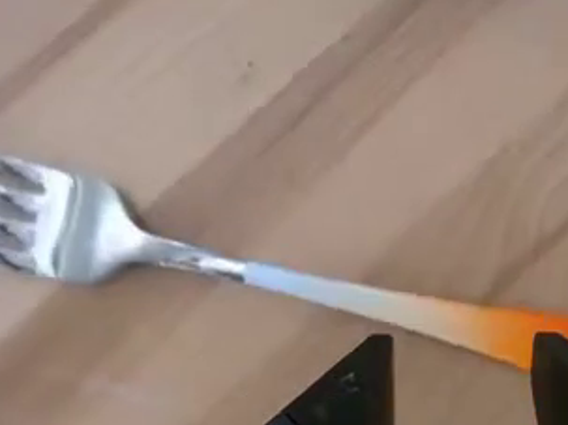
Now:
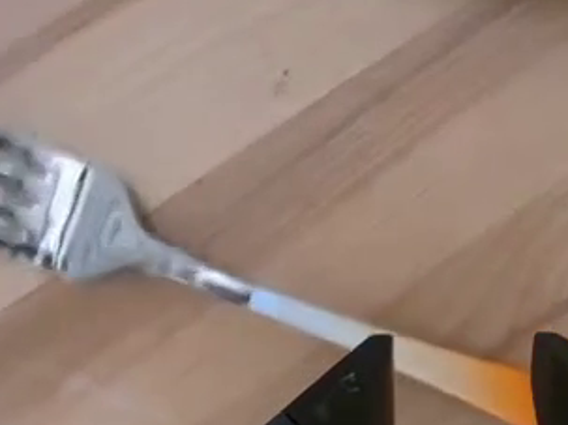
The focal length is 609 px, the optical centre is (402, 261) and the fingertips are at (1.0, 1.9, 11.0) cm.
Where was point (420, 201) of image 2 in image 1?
[394, 162]
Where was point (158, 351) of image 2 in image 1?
[168, 339]
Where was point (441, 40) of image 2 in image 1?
[391, 13]
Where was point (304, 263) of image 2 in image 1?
[293, 236]
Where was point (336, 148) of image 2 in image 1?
[308, 128]
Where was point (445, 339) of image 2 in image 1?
[437, 289]
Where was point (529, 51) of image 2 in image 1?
[475, 11]
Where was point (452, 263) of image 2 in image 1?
[433, 215]
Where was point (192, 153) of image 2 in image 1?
[175, 151]
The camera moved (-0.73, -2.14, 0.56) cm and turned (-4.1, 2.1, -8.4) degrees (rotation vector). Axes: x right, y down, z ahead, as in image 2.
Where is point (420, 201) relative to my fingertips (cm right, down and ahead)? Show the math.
Match in image 1: (394, 162)
Lens distortion: small
Corrected for the turn = (394, 162) rotated by (4.1, -2.1, 8.4) degrees = (389, 115)
Disparity in y = 115 − 201 = -86 px
Pixels from centre = 115 − 261 = -146 px
Depth = (focal length × move down − pixels from centre × move ahead) ÷ disparity = (609 × (-2.14) − (-146) × 0.56) ÷ (-86) = (-1303.26 − (-81.76)) ÷ (-86) = -1221.5 ÷ (-86) = 14.2 cm
Right of the camera = (x − centre x) × depth ÷ focal length = (420 − 402) × 14.2 ÷ 609 = 0.4 cm
Down from the camera = (y − centre y) × depth ÷ focal length = (201 − 261) × 14.2 ÷ 609 = -1.4 cm
Offset = (right, down, depth) − fingertips = (0.4, -1.4, 14.2) − (1.0, 1.9, 11.0) = (-0.6, -3.3, 3.2) cm
Between the fingers? no
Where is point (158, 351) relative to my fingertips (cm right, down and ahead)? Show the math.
Match in image 1: (168, 339)
Lens distortion: small
Corrected for the turn = (168, 339) rotated by (4.1, -2.1, 8.4) degrees = (137, 259)
Disparity in y = 259 − 351 = -92 px
Pixels from centre = 259 − 261 = -2 px
Depth = (focal length × move down − pixels from centre × move ahead) ÷ disparity = (609 × (-2.14) − (-2) × 0.56) ÷ (-92) = (-1303.26 − (-1.12)) ÷ (-92) = -1302.14 ÷ (-92) = 14.2 cm
Right of the camera = (x − centre x) × depth ÷ focal length = (158 − 402) × 14.2 ÷ 609 = -5.7 cm
Down from the camera = (y − centre y) × depth ÷ focal length = (351 − 261) × 14.2 ÷ 609 = 2.1 cm
Offset = (right, down, depth) − fingertips = (-5.7, 2.1, 14.2) − (1.0, 1.9, 11.0) = (-6.7, 0.2, 3.2) cm
Between the fingers? no
